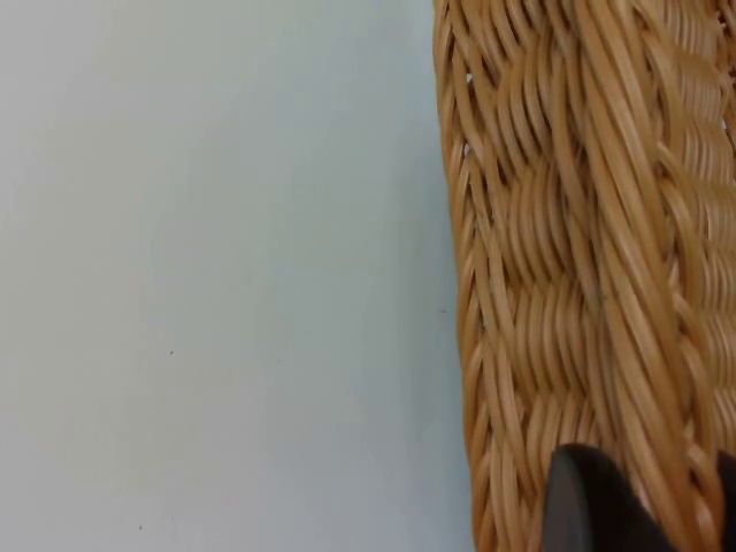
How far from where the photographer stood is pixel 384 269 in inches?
13.70

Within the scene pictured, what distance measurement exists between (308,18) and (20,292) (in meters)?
0.20

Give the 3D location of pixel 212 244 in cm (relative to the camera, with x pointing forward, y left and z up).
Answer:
(29.2, 6.6, 1.8)

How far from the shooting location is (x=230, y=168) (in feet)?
1.01

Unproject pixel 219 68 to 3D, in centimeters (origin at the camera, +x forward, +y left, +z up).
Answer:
(31.6, 6.8, 9.8)

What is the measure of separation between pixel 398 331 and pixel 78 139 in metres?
0.16

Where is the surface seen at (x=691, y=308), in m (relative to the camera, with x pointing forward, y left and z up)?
(0.116, -0.052, -0.003)

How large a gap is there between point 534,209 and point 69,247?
17.8 cm

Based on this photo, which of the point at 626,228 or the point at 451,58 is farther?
the point at 451,58

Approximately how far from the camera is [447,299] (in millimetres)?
369

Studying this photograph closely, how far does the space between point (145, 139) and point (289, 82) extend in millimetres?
84

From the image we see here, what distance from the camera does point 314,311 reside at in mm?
316

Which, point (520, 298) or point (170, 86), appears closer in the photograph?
point (520, 298)

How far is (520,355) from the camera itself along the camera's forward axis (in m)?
0.15

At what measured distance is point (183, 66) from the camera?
30.5cm

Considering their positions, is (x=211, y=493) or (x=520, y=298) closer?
(x=520, y=298)

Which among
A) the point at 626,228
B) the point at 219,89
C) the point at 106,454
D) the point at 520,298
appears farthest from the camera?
the point at 219,89

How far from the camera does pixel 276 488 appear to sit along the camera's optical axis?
28.4 cm

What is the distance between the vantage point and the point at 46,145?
0.855 feet

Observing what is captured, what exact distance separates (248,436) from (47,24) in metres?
0.18

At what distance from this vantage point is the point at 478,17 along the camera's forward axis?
173 mm

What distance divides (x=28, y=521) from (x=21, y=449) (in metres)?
0.02

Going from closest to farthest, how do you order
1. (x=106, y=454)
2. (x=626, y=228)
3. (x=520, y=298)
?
(x=626, y=228) < (x=520, y=298) < (x=106, y=454)
